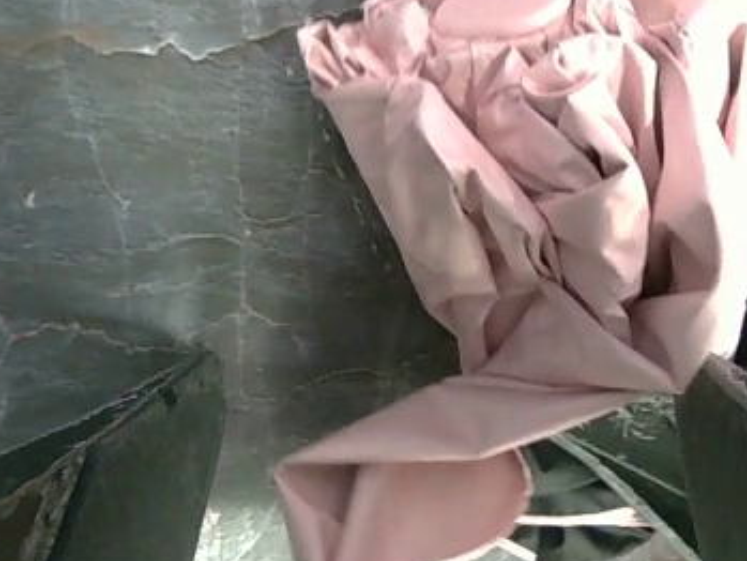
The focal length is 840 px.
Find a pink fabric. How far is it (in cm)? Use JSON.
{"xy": [542, 95], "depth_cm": 12.2}
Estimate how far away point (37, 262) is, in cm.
12.7
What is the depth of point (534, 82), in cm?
12.4
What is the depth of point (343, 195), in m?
0.169
